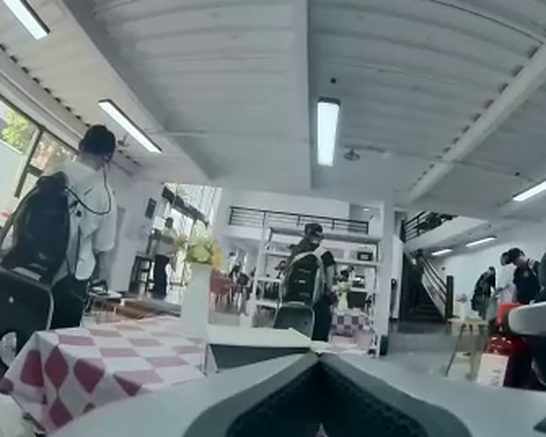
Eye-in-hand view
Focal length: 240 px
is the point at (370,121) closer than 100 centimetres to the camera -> No.
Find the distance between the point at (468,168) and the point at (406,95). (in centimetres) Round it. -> Roughly 182 centimetres in a straight line.
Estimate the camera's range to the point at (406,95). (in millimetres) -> Somewhere near 2103 millimetres.
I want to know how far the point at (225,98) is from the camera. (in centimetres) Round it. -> 279 centimetres or so.
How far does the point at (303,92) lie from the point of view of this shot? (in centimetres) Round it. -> It's 219 centimetres away.
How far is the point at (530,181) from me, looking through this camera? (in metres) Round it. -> Maybe 2.60 metres.
